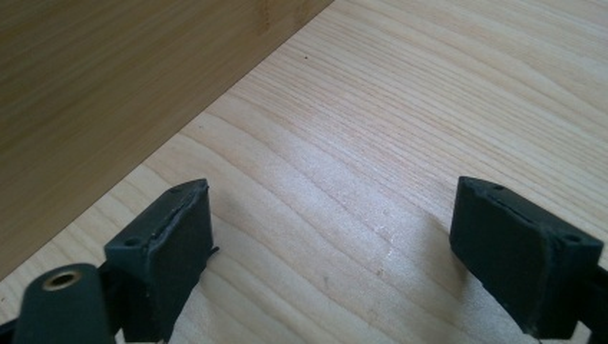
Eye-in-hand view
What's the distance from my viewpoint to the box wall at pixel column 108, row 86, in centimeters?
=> It's roughly 9.0 centimeters from the lens.
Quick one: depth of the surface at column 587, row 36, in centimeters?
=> Somewhere near 14.9 centimeters.
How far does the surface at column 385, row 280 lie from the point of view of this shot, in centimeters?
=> Estimated at 9.5 centimeters.
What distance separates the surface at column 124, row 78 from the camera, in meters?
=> The depth is 0.092 meters.
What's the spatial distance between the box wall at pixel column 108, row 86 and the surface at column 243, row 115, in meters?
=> approx 0.049 meters
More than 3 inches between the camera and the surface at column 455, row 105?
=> Yes
